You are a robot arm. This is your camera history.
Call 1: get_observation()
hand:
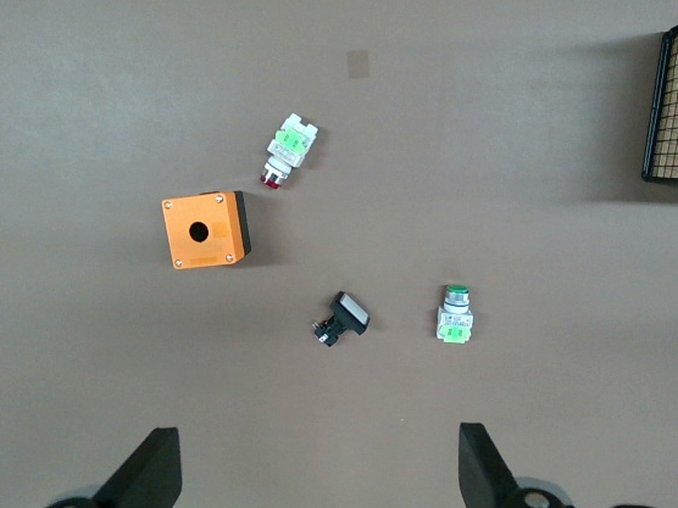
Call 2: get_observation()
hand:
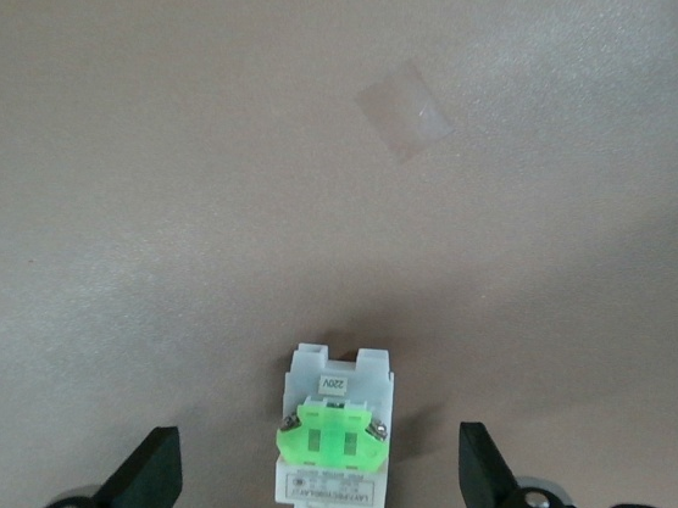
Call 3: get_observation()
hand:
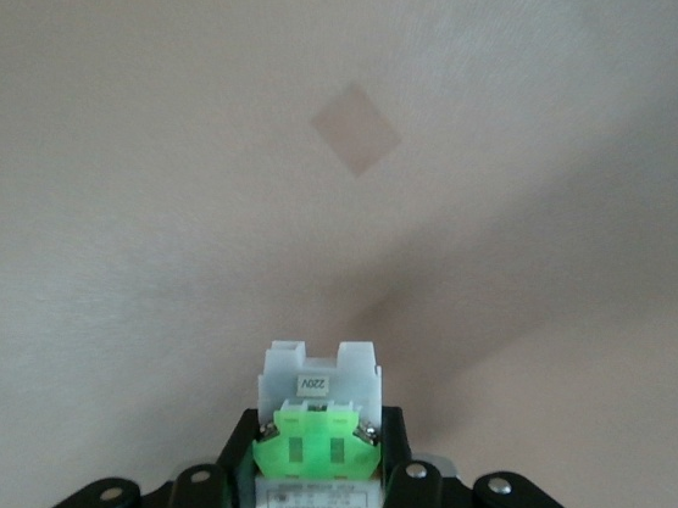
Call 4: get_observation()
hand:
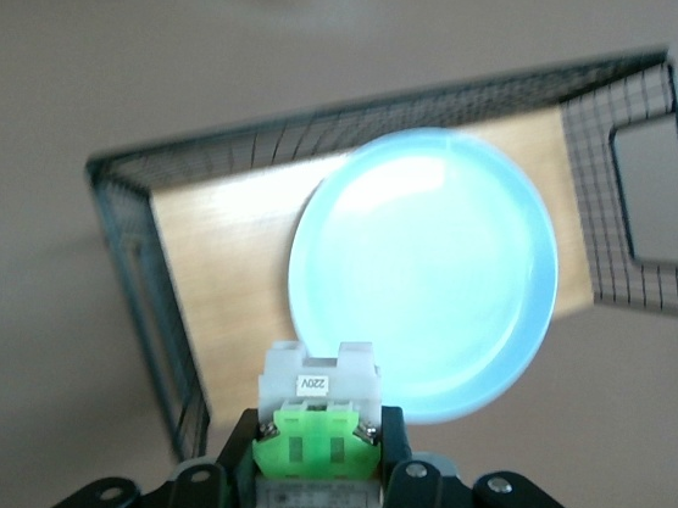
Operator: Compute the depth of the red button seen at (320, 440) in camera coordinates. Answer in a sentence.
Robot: I'd say 0.139 meters.
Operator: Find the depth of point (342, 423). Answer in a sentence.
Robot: The camera is 0.139 meters from point (342, 423).
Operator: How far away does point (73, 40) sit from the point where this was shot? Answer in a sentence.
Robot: It's 0.413 meters away.
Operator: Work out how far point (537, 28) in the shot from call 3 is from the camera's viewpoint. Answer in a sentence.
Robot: The depth is 0.174 meters.
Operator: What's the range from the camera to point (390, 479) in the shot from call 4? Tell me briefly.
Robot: Close to 0.113 meters.
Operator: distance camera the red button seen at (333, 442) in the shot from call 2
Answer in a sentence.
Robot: It's roughly 0.153 meters from the lens.
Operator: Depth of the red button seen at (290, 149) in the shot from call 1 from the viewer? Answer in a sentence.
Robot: The red button seen at (290, 149) in the shot from call 1 sits about 0.522 meters away.
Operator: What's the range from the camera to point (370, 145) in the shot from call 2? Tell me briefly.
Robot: 0.168 meters from the camera.
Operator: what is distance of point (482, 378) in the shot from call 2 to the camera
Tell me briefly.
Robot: Close to 0.171 meters.
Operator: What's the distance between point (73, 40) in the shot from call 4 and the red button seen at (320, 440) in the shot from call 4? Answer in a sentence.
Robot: They're about 0.428 meters apart.
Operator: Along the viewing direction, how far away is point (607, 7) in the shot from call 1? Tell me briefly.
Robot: Close to 0.490 meters.
